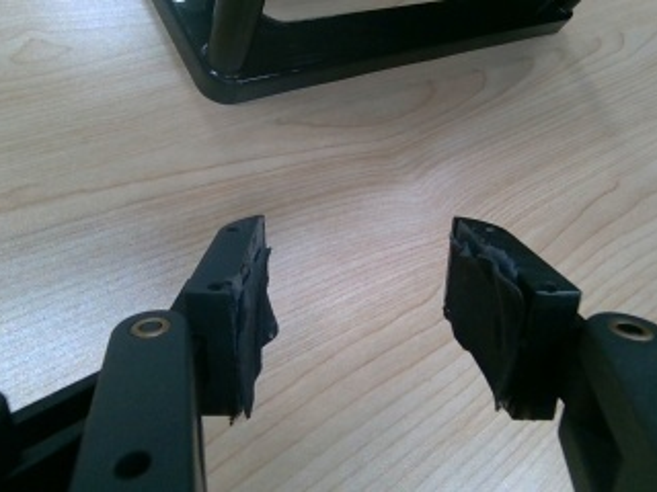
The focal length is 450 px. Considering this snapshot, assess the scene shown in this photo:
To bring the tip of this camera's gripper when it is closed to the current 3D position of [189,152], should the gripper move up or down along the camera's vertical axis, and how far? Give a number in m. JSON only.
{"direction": "up", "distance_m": 0.039}

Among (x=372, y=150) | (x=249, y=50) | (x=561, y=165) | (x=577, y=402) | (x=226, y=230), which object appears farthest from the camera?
(x=561, y=165)

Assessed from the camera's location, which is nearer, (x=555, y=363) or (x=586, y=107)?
(x=555, y=363)

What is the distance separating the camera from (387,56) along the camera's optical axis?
0.737ft

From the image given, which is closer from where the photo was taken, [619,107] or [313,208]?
[313,208]

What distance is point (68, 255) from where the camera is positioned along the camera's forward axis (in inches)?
5.69

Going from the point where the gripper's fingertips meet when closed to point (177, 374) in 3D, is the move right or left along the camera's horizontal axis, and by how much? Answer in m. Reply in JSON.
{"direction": "left", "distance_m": 0.027}

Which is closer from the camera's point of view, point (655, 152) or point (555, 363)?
point (555, 363)

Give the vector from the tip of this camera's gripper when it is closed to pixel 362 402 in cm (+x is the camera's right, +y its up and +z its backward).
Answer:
(0.6, -5.5, -5.1)

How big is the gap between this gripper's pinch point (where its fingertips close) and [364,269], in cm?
7.4

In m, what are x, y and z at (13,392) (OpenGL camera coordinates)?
(-0.091, -0.043, -0.125)

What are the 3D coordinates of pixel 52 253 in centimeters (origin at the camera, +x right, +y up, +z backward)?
(-9.1, -0.2, -14.3)

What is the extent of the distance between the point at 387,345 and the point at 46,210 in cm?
13.2

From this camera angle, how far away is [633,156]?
0.289 m

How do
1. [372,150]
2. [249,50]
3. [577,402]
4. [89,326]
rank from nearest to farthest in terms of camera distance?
[577,402] < [89,326] < [249,50] < [372,150]

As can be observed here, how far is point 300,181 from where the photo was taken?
0.189 m

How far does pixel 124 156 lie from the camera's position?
0.538ft

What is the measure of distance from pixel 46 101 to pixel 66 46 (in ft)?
0.092

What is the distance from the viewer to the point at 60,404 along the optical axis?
0.211 ft

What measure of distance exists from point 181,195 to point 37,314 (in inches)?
2.45

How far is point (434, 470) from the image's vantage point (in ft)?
0.538

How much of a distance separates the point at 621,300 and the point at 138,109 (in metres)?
0.249

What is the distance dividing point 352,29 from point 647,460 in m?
0.216

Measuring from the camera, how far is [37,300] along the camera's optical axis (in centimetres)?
13.6

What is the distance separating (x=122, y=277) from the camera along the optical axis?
5.82 inches

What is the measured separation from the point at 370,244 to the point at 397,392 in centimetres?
6.0

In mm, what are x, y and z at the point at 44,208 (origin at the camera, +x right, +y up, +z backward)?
(-96, 13, -147)
